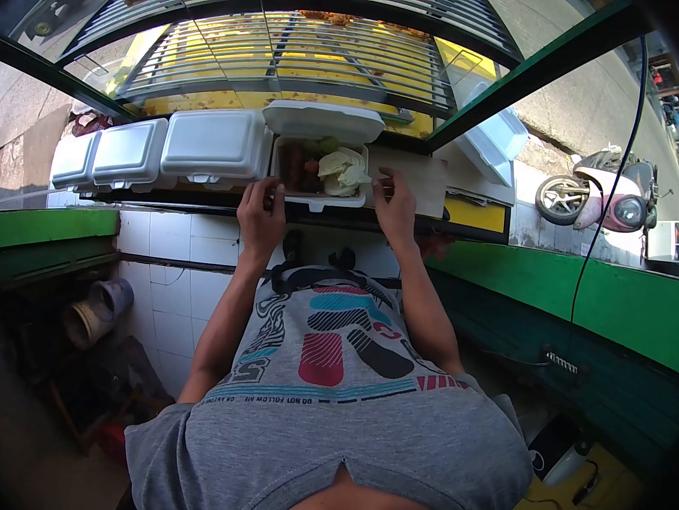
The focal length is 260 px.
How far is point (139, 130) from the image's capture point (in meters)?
0.325

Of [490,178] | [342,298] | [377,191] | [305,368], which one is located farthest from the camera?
[490,178]

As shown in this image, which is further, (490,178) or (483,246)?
(483,246)

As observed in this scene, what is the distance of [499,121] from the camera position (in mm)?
517

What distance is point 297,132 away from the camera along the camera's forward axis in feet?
1.459

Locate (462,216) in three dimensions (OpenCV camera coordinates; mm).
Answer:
(282, -87, 546)

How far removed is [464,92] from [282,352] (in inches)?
20.09

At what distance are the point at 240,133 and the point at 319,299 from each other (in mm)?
281

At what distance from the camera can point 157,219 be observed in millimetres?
1205

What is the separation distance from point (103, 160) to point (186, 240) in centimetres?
102.0

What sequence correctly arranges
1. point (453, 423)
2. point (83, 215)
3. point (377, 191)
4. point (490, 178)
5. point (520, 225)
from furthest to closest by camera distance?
point (520, 225) > point (83, 215) > point (490, 178) > point (377, 191) > point (453, 423)

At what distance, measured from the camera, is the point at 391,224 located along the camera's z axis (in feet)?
1.401

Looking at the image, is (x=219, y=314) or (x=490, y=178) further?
(x=490, y=178)

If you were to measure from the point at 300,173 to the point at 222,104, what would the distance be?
0.236m

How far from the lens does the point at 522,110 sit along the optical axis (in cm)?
139.1

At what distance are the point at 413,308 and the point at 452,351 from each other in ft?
0.329

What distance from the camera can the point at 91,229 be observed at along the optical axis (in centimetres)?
85.6

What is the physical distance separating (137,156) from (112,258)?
1.342 metres

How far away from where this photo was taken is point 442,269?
1125mm

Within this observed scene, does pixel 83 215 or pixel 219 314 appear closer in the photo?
pixel 219 314

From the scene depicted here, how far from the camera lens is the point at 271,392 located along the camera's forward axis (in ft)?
0.616

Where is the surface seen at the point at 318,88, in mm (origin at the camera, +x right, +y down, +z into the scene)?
(-28, -254, 338)

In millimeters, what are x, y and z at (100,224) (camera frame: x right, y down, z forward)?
(-1262, -161, 942)
